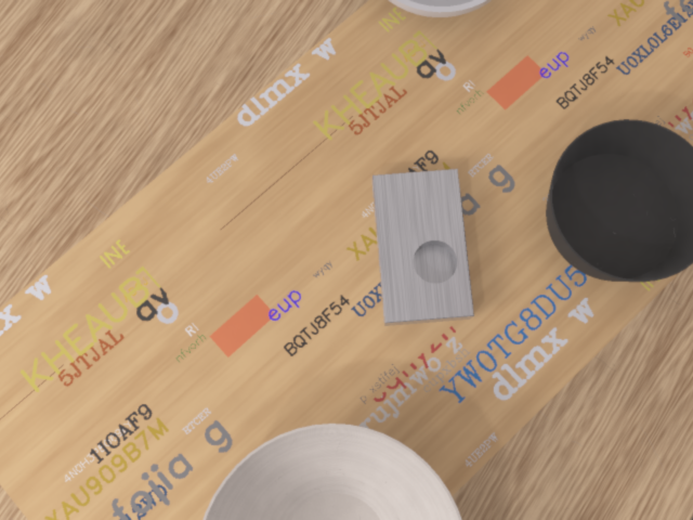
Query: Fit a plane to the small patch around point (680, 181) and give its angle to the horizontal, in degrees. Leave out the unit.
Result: 79
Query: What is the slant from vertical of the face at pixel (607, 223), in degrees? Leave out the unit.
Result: 90
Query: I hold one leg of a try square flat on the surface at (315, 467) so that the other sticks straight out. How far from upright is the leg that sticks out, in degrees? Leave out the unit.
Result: 51
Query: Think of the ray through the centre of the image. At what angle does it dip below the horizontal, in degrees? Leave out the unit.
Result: 78
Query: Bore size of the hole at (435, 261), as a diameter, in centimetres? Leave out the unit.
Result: 2.8
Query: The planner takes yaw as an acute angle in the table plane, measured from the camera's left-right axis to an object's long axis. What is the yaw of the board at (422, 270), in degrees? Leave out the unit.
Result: 86
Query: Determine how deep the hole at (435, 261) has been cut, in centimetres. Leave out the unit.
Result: 1.4
